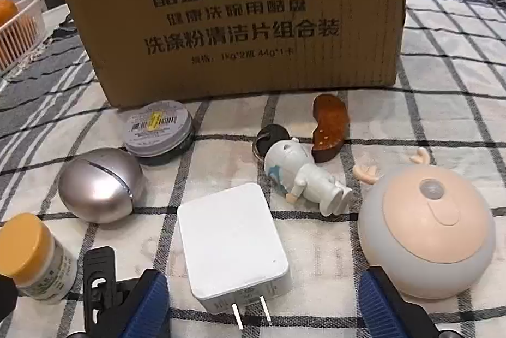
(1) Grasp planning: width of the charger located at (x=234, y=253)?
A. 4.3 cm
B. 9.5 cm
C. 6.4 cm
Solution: A
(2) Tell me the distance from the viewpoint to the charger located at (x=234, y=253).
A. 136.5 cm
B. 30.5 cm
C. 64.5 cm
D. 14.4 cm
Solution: D
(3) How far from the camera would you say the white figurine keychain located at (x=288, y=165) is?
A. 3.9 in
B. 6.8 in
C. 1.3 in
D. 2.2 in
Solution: B
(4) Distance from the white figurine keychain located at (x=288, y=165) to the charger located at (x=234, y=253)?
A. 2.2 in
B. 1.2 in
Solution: A
